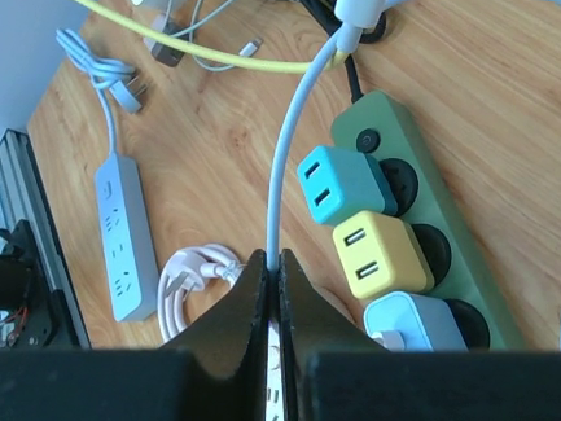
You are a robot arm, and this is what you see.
**Question:** Guess how far the point at (421, 188) is from the lens. Tell me briefly.
**Answer:** Looks like 11.1 inches.

**Question:** What's the straight distance from the point at (149, 209) over to the point at (421, 188)? Tell me briefly.
**Answer:** approx 12.0 inches

**Question:** delta depth the point at (86, 71) vs the point at (149, 209)? Tell me briefly.
**Answer:** It's 6.0 inches farther away.

